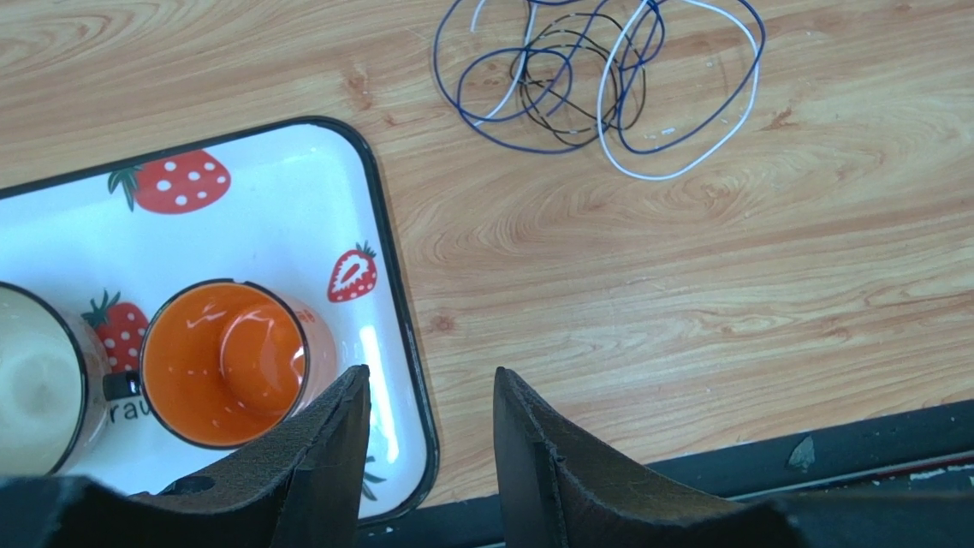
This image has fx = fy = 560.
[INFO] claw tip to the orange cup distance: 24.6 centimeters
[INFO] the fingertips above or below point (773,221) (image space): below
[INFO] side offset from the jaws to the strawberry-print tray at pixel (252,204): left 12.3 centimeters
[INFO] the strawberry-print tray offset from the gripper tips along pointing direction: 21.3 centimeters
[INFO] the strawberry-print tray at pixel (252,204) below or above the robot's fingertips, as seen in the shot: above
